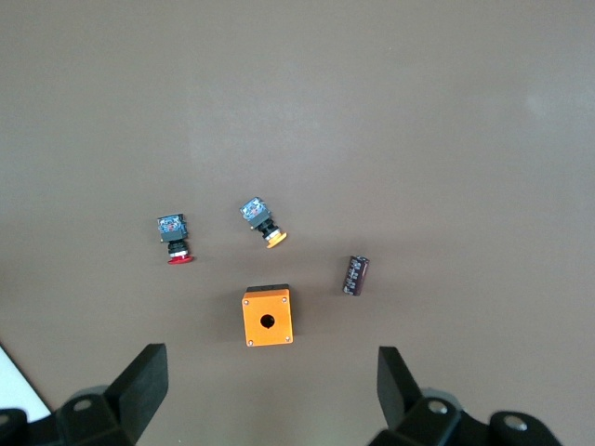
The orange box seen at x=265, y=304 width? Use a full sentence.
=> Measured across, the orange box seen at x=265, y=304 comes to 7.2 centimeters.
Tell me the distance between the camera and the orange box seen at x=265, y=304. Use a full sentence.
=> From where the picture was taken, the orange box seen at x=265, y=304 is about 55.1 centimeters away.
